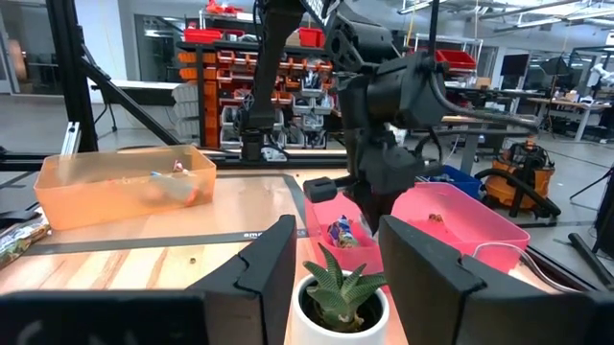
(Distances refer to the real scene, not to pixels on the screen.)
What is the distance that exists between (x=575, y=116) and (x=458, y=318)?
21.587 ft

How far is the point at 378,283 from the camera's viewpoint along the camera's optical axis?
0.233 metres

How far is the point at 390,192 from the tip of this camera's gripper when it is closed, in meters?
0.252

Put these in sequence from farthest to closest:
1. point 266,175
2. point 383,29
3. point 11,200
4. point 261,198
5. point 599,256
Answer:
point 11,200, point 599,256, point 266,175, point 261,198, point 383,29

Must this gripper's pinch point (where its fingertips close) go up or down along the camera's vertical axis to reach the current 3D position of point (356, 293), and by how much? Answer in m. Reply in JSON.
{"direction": "down", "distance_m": 0.073}

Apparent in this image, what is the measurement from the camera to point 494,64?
5.056 meters

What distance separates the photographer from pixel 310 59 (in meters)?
2.280

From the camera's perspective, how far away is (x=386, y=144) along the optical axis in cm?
36.1

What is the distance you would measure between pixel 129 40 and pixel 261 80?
4.640m

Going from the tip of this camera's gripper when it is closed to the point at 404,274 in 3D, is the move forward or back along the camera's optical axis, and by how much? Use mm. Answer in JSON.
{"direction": "back", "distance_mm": 25}

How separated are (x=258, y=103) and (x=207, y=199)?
0.256 metres

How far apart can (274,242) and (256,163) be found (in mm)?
690

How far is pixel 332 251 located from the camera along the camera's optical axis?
1.107ft

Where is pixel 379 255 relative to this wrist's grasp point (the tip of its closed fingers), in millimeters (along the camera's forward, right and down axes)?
(228, 67, 70)

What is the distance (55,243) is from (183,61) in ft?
8.148

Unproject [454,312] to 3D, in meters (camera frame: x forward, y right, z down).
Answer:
(0.062, 0.029, 0.028)

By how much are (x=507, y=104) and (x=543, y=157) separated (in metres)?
1.226

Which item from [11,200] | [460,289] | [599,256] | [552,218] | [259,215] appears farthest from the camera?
[552,218]

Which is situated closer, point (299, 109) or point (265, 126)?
point (265, 126)

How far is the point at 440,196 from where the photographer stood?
541 mm

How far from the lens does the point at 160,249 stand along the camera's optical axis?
1.363ft

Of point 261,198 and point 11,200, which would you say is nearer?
point 261,198

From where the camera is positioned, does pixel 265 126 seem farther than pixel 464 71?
No

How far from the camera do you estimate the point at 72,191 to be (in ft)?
1.403

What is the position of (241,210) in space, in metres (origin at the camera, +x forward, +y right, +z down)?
(0.542, -0.117, 0.063)

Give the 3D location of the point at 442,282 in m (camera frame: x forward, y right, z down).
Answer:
(0.066, 0.029, 0.023)

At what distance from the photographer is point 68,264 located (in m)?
0.373
